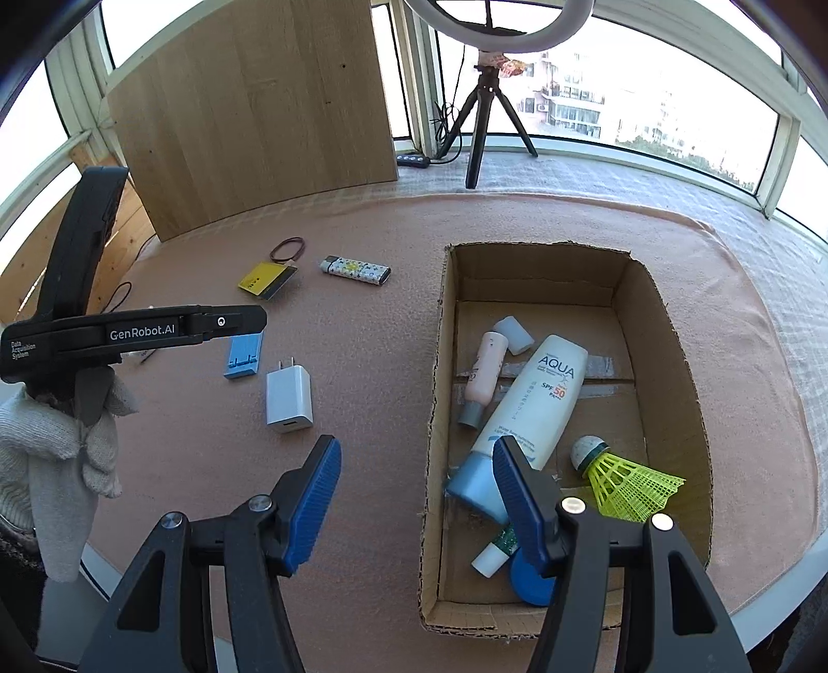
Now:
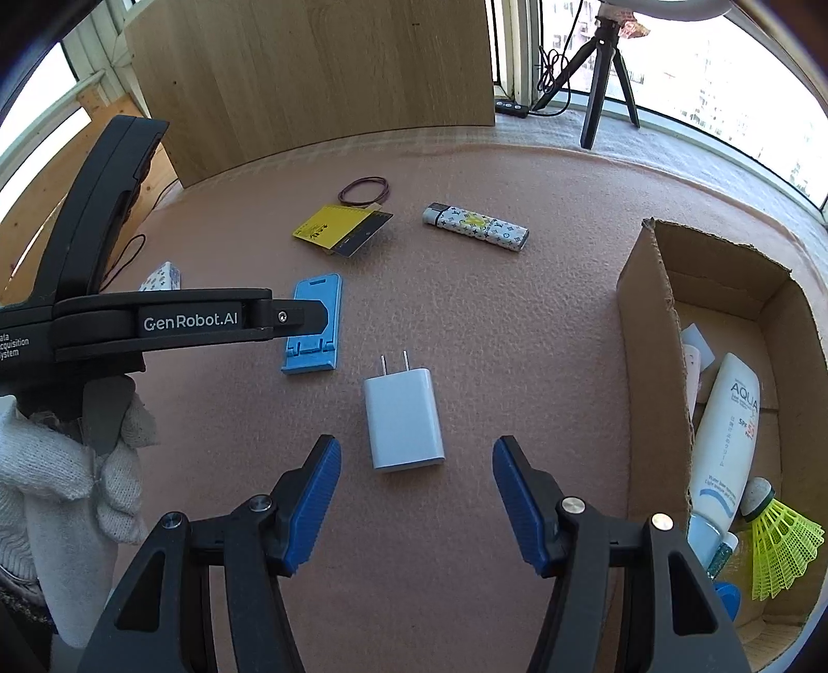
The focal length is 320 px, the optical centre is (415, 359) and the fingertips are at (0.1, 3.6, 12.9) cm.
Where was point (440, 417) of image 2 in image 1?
[312, 397]
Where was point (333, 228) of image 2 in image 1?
[262, 279]
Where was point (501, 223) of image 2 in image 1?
[370, 266]
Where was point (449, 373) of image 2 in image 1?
[321, 370]
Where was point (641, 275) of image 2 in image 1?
[445, 288]
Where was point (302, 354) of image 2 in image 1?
[238, 365]
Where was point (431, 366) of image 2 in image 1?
[310, 366]
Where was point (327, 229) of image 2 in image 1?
[258, 281]
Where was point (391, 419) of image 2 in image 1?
[277, 395]
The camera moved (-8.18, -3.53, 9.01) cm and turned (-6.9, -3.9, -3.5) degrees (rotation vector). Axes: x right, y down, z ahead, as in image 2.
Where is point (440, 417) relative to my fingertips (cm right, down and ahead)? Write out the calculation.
Same point in image 1: (312, 397)
Lens distortion: small
With the camera's turn undone = (312, 397) rotated by (6.9, 3.9, 3.5) degrees = (335, 352)
Shift in x = 335 - 440 = -105 px
Pixels from centre = 335 - 415 = -80 px
Depth = (focal length · move right - pixels from centre · move ahead) / shift = (320 · (-8.18) - (-80) · 9.01) / (-105) = (-2617.6 - (-720.8)) / (-105) = -1896.8 / (-105) = 18.1 cm
Right of the camera = (x - centre x) · depth / focal length = (440 - 415) · 18.1 / 320 = 1.4 cm
Down from the camera = (y - centre y) · depth / focal length = (417 - 359) · 18.1 / 320 = 3.3 cm
Offset = (right, down, depth) - fingertips = (1.4, 3.3, 18.1) - (0.1, 3.6, 12.9) = (1.3, -0.3, 5.2) cm
Between the fingers? no
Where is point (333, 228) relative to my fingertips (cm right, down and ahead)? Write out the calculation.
Same point in image 1: (262, 279)
Lens distortion: too large to triangulate
Estimated depth ≈ 23.9 cm
Right of the camera ≈ -6.7 cm
Down from the camera ≈ -10.7 cm
Offset = (right, down, depth) - fingertips = (-6.7, -10.7, 23.9) - (0.1, 3.6, 12.9) = (-6.8, -14.3, 11.0) cm
Between the fingers? no
